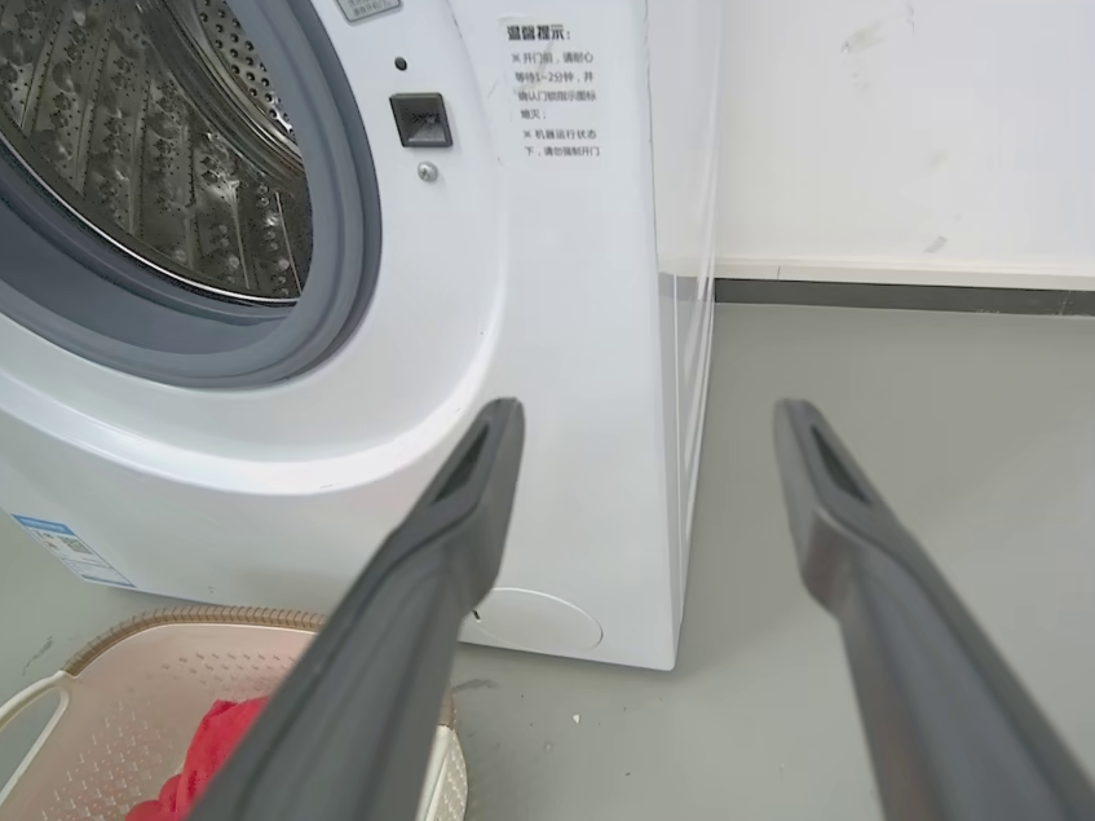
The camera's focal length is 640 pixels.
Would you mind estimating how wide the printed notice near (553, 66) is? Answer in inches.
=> 1.3 inches
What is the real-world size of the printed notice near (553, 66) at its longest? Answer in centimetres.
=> 4.9 centimetres
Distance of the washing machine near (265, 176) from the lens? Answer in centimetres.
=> 68.2 centimetres
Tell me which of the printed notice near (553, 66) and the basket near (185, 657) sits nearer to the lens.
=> the printed notice
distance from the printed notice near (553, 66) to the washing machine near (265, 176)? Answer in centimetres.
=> 59.9 centimetres
